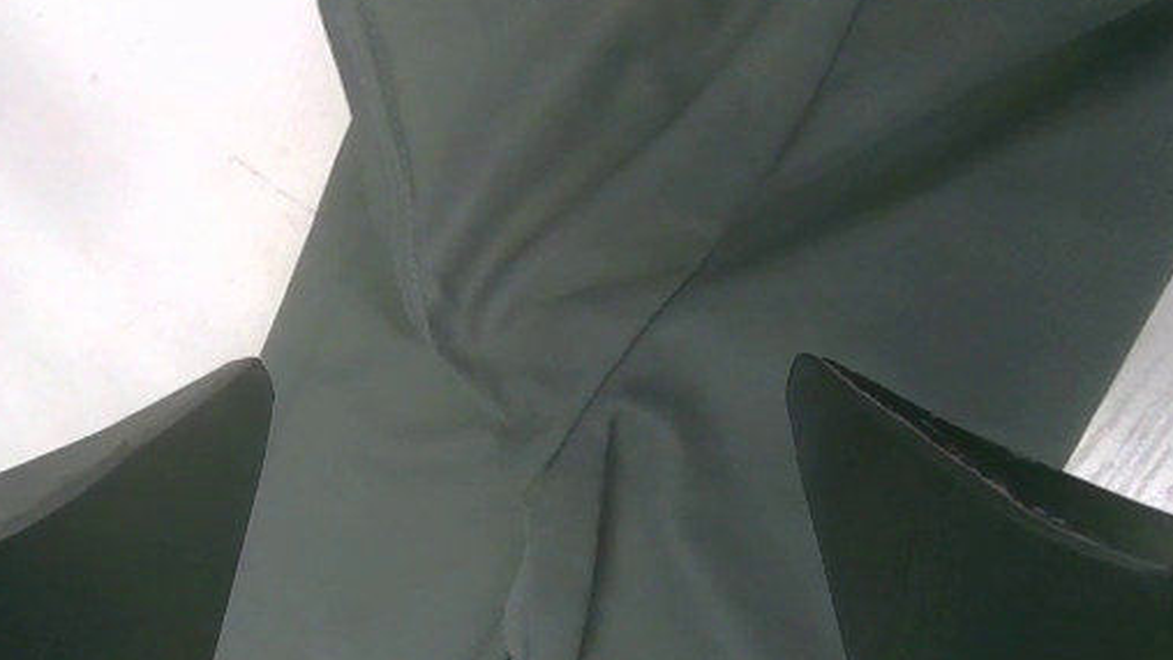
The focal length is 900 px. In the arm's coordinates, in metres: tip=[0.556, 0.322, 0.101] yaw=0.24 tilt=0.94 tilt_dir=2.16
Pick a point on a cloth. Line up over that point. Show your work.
Cloth: pixel (837, 42)
Spot straight below the gripper: (658, 357)
Error right in the picture ≈ 0.042 m
Error up in the picture ≈ 0.069 m
Picture right, in the arm's axes = (cos(yaw), sin(yaw)) = (cos(0.24), sin(0.24)) = (0.971, 0.238)
Picture up, in the arm's axes = (-sin(yaw), cos(yaw)) = (-0.238, 0.971)
Move = error right * picture right + error up * picture up = 0.042 * (0.971, 0.238) + 0.069 * (-0.238, 0.971) = (0.024, 0.077) m
Target = tip + move = (0.556, 0.322) + (0.024, 0.077) = (0.580, 0.399) m
Distance to move = sqrt(0.024^2 + 0.077^2) = 0.081 m
Lined up before moving (within 0.02 m)? 0.081 >= 0.02, so no
